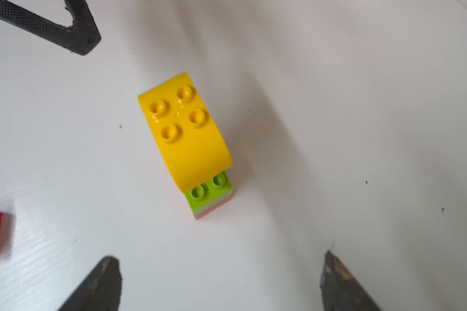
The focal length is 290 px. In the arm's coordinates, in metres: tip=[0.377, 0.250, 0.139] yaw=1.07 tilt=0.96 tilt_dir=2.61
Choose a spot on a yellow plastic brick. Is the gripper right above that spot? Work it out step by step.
Yellow plastic brick: pixel (182, 125)
Going straight down, the gripper lands at: (209, 280)
Gap right in the image: about -0.018 m
Gap up in the image: about 0.070 m
Image right, in the arm's axes = (cos(yaw), sin(yaw)) = (cos(1.07), sin(1.07)) = (0.480, 0.877)
Image up, in the arm's axes = (-sin(yaw), cos(yaw)) = (-0.877, 0.480)
Move = gap right * image right + gap up * image up = -0.018 * (0.480, 0.877) + 0.070 * (-0.877, 0.480) = (-0.070, 0.018) m
Target = tip + move = (0.377, 0.250) + (-0.070, 0.018) = (0.307, 0.268) m
Length of the move = sqrt((-0.070)^2 + 0.018^2) = 0.072 m
Lined up (within 0.02 m)? 0.072 >= 0.02, so no
